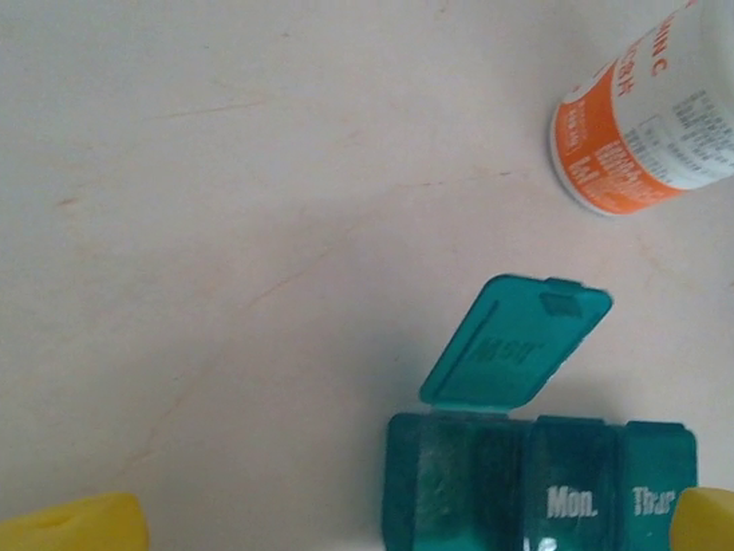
<question>The pill organiser at 539,510 would end up on which side, right or left, if the picture were turned through 180°?</question>
<answer>left</answer>
<question>Suppose the arm on whichever side of the frame is closer handles the pill organiser at 539,510. Is that the left-side arm?</question>
<answer>no</answer>
